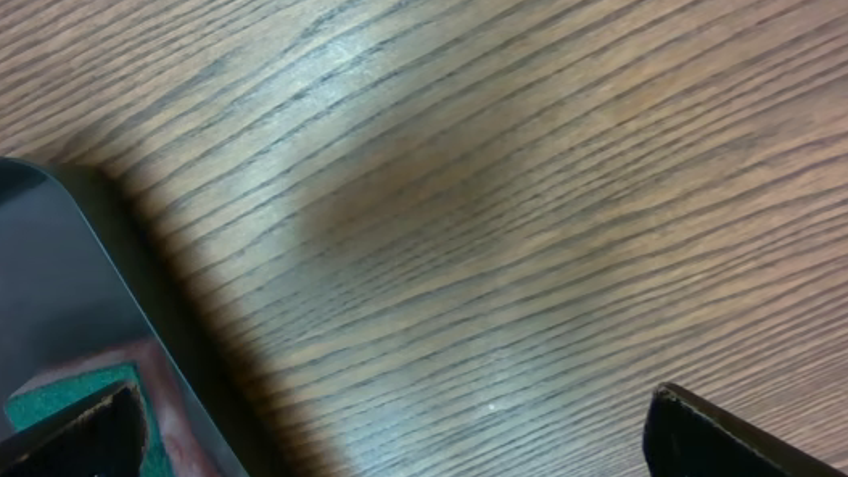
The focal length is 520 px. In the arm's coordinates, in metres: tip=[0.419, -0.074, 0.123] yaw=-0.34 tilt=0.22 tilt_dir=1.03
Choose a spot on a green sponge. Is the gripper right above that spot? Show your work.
Green sponge: pixel (31, 406)
Where the gripper would land: (381, 237)
Error right in the image ≈ -0.139 m
Error up in the image ≈ -0.063 m
Image right, in the arm's axes = (cos(yaw), sin(yaw)) = (cos(-0.34), sin(-0.34)) = (0.943, -0.333)
Image up, in the arm's axes = (-sin(yaw), cos(yaw)) = (0.333, 0.943)
Move = error right * image right + error up * image up = -0.139 * (0.943, -0.333) + (-0.063) * (0.333, 0.943) = (-0.152, -0.013) m
Target = tip + move = (0.419, -0.074) + (-0.152, -0.013) = (0.267, -0.087) m
Length of the move = sqrt((-0.152)^2 + (-0.013)^2) = 0.153 m
Lined up (within 0.02 m)? 0.153 >= 0.02, so no
